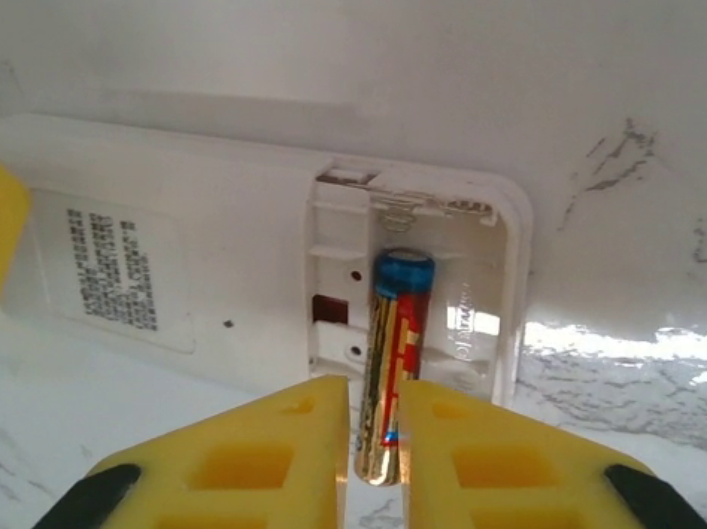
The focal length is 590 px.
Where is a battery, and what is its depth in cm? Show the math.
Position in the image: (403, 280)
Endpoints: (371, 483), (407, 250)
Size in pixels = √((407 - 371)² + (483 - 250)²) = 236 px
Real size ≈ 4.4 cm
Depth = focal length × real size / size in pixels = 590 × 4.4 / 236 = 11.0 cm
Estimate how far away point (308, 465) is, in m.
0.06
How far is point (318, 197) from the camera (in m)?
0.10
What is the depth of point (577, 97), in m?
0.10
